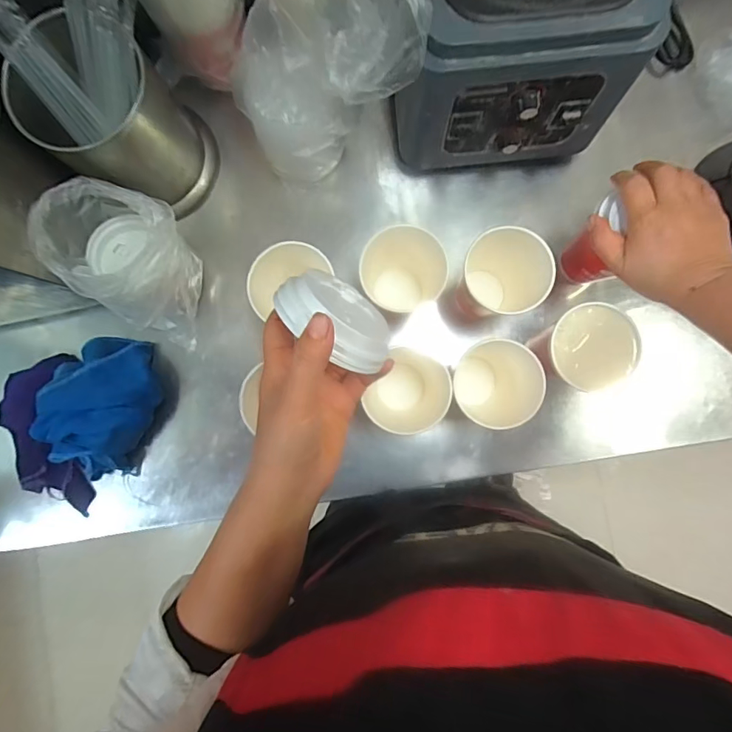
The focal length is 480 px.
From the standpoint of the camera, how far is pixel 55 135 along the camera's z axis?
0.480 m

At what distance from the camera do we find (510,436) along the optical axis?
0.582 m

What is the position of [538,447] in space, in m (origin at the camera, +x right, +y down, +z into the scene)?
(0.208, 0.099, 0.588)

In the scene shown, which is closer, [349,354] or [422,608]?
[422,608]

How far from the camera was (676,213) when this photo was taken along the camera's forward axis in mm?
409

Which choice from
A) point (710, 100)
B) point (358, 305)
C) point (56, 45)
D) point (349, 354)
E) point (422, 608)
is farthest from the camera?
point (710, 100)

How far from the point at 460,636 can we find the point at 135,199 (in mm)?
452

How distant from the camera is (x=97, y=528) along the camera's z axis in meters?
0.579

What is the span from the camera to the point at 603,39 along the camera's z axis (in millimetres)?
407

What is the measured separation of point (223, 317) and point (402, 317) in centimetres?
23.7

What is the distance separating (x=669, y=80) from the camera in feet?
1.933

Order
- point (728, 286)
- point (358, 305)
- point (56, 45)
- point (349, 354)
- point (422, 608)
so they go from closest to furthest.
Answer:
point (422, 608) → point (349, 354) → point (358, 305) → point (728, 286) → point (56, 45)

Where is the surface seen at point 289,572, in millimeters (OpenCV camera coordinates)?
(-49, 131, 309)

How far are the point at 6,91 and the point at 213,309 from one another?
28.8cm

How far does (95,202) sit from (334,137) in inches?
9.86

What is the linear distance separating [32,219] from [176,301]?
0.142m

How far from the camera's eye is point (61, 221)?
17.95 inches

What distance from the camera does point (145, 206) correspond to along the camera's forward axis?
1.500 ft

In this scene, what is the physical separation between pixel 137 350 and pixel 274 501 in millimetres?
347

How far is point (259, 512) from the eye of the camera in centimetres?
29.6

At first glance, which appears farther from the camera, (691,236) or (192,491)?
(192,491)

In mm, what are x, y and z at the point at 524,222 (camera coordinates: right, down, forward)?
(193, -176, 594)

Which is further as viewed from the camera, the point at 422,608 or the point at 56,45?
the point at 56,45
